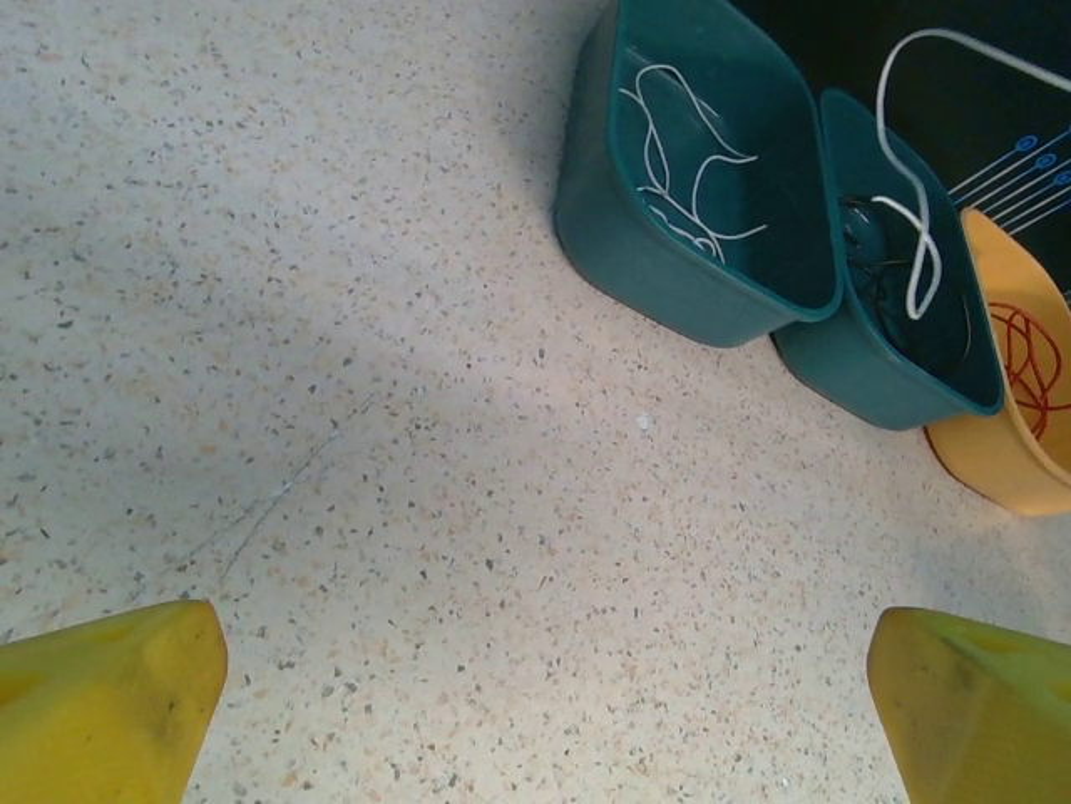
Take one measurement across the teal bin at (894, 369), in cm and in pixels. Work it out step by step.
Real size ≈ 24.3 cm
Edge pixels: (823, 95), (906, 427)
Size in pixels = sqrt((906 - 823)^2 + (427 - 95)^2) = 342 px
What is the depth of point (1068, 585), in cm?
51.0
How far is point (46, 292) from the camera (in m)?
0.21
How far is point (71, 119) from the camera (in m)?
0.23
